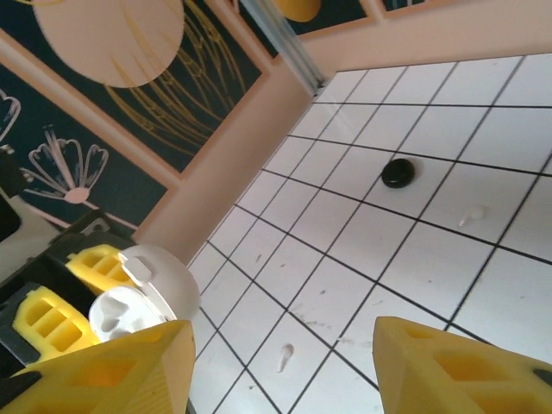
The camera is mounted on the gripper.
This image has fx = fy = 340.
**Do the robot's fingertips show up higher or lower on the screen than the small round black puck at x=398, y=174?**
In the photo, the robot's fingertips appear lower than the small round black puck at x=398, y=174.

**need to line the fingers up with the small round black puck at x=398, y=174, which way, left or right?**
Easy: right.

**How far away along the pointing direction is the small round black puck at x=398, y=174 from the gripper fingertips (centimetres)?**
Still 39.8 cm.

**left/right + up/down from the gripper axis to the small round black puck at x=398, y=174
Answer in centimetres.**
The gripper should go 17.4 cm to the right and 10.1 cm down.

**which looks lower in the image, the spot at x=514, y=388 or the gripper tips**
The spot at x=514, y=388 is lower in the image.

